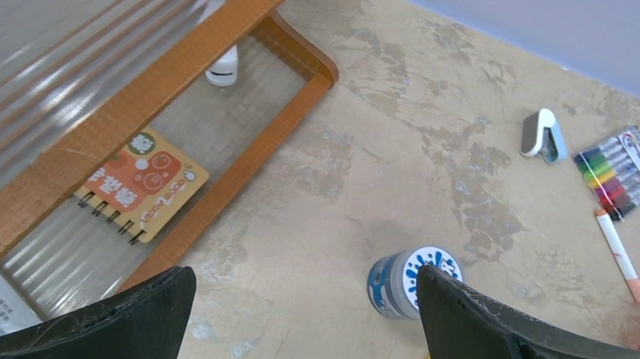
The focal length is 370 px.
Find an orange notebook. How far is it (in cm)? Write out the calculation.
Pixel: (143, 185)
Edges: (107, 222), (176, 148)
Apparent size = sqrt((176 - 107)**2 + (222 - 148)**2) = 101 px
Physical size ~ 8.2 cm
Distance = focal length * physical size / apparent size = 370 * 8.2 / 101 = 30.0 cm
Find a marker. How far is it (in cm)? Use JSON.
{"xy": [602, 216], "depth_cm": 47.6}
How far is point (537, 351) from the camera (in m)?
0.068
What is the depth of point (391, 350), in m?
0.362
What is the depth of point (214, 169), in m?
0.351
